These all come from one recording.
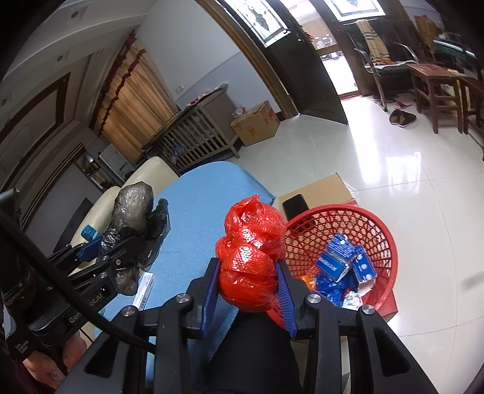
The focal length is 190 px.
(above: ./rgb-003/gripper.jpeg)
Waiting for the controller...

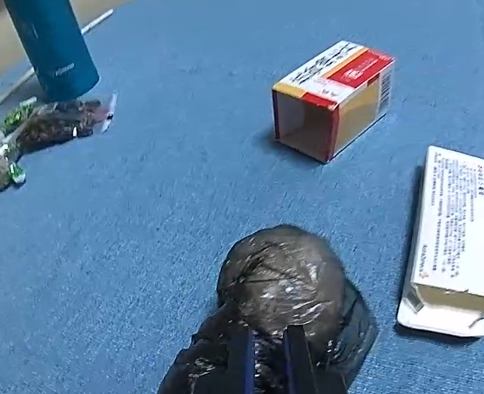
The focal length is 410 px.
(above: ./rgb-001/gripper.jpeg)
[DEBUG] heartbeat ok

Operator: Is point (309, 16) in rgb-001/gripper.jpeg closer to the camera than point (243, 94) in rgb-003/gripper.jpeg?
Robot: Yes.
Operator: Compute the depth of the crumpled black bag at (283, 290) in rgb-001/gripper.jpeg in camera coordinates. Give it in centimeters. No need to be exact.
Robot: ~14 cm.
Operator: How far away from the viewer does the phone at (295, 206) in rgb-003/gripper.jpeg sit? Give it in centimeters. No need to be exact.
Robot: ~55 cm.
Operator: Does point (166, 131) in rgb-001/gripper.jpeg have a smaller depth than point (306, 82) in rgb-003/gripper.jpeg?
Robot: Yes.
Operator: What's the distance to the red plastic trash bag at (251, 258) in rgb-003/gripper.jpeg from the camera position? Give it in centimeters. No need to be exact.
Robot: ~10 cm.
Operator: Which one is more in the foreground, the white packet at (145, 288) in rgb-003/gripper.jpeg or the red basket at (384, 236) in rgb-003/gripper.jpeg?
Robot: The red basket.
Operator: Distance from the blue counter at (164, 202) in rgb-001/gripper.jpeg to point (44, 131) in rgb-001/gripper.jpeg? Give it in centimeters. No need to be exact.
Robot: ~16 cm.
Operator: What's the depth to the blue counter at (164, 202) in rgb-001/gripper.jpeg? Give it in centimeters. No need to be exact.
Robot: ~26 cm.
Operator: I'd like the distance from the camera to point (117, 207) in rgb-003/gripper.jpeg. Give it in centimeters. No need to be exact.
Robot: ~15 cm.
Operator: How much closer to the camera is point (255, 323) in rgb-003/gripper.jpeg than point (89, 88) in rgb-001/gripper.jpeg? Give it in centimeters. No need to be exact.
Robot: 12 cm.
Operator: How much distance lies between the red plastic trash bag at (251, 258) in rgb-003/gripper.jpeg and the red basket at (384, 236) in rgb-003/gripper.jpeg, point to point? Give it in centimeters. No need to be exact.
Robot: ~25 cm.
